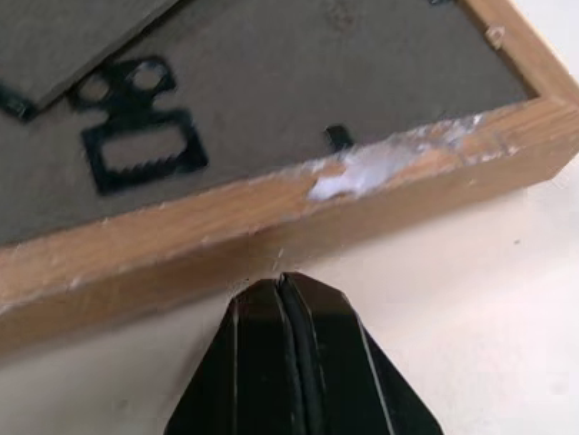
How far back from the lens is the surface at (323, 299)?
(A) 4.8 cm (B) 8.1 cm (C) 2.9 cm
B
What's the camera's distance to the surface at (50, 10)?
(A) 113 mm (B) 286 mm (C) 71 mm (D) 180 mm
A
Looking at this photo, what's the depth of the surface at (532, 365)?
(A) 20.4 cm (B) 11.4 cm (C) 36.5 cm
B
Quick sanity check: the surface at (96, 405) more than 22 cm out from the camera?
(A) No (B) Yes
A
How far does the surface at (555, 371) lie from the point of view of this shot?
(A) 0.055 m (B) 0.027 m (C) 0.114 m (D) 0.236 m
C
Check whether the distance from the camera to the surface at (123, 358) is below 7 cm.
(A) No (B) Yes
A
